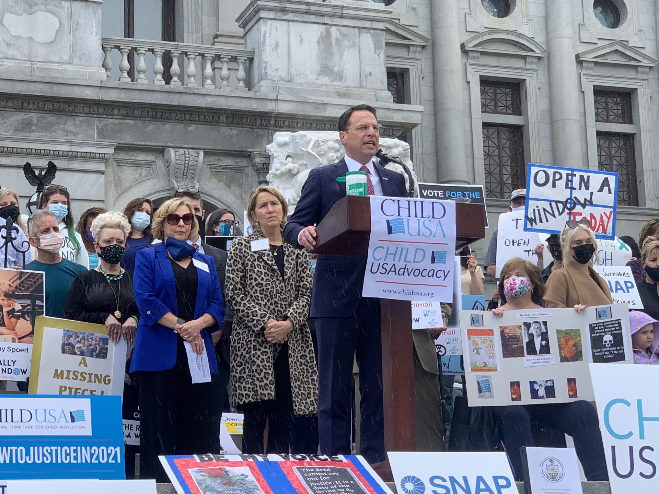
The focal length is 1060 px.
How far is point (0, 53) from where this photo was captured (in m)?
12.2

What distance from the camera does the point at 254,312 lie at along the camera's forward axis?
6742 millimetres

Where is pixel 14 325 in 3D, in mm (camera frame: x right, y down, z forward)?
(-2098, 525, 7051)

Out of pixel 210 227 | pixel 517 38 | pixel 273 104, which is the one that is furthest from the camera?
pixel 517 38

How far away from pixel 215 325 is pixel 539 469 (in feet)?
7.83

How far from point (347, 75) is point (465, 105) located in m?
8.18

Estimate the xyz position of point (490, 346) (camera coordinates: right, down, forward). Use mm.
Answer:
(1062, 658, 6980)

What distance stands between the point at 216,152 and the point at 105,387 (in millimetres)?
6710

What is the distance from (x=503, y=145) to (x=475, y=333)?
15267 mm

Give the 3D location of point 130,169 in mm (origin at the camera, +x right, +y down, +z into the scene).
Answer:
(-2439, -955, 12984)

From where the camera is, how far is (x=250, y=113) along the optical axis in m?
13.1

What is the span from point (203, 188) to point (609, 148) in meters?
12.0

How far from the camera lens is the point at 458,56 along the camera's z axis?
21.1 m

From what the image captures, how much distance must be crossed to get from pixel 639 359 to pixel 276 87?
6977 millimetres

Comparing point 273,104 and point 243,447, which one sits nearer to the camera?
point 243,447

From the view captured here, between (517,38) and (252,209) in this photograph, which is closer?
(252,209)

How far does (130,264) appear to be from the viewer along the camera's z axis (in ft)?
25.6

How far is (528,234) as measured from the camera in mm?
9828

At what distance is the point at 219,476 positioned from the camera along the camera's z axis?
15.0 ft

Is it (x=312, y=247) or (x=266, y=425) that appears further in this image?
(x=266, y=425)

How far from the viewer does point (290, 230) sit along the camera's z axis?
5.65 meters

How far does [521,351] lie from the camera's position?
6938 mm

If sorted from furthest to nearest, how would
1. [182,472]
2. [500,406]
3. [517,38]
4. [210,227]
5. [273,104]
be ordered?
[517,38]
[273,104]
[210,227]
[500,406]
[182,472]
